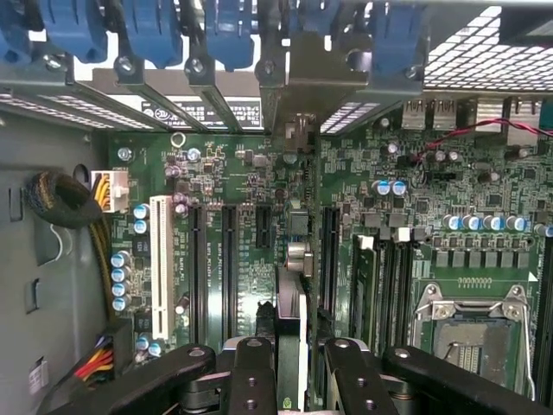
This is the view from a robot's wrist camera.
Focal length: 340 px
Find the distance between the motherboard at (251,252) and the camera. 8.4 inches
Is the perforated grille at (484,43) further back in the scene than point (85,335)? no
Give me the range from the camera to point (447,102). 7.4 inches
